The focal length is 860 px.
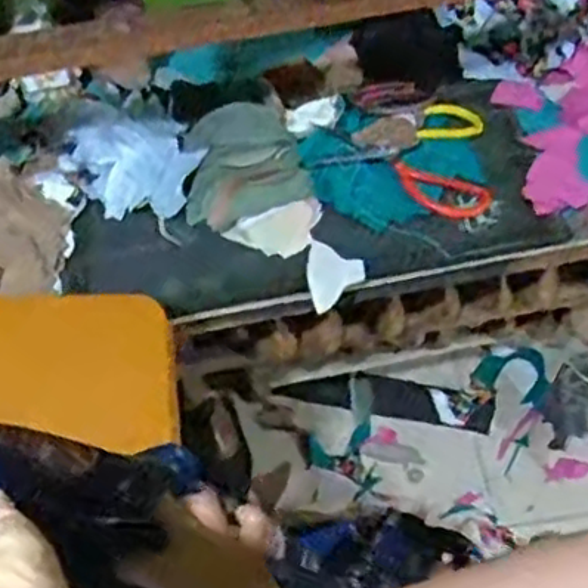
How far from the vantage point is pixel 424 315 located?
45.09 inches

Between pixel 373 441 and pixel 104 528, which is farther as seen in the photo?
pixel 373 441

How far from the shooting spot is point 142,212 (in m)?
0.963

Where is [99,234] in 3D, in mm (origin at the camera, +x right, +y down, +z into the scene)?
(-216, -67, 972)

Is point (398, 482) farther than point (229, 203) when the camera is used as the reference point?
Yes

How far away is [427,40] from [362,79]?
0.096 meters

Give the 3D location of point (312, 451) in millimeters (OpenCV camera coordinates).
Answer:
(33, 273, 1488)

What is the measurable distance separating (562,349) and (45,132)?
926 millimetres

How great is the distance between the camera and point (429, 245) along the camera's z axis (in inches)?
36.37

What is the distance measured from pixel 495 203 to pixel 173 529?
58.4cm

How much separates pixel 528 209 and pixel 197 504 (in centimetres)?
56.6

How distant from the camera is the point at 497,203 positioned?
3.055 ft

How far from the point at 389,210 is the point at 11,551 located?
703 mm

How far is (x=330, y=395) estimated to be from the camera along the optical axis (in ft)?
5.021

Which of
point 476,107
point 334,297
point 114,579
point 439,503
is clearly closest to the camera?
point 114,579

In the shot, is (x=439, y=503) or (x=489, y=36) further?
(x=439, y=503)

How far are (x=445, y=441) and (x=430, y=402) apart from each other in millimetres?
74

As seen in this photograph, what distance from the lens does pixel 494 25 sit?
1.060m

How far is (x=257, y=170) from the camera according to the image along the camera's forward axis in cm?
95.5

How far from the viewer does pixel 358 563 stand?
129.2cm

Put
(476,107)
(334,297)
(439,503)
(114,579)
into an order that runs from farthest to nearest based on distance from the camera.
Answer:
(439,503)
(476,107)
(334,297)
(114,579)

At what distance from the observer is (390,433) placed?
149.6cm

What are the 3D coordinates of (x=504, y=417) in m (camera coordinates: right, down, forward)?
(0.370, 0.217, 1.492)
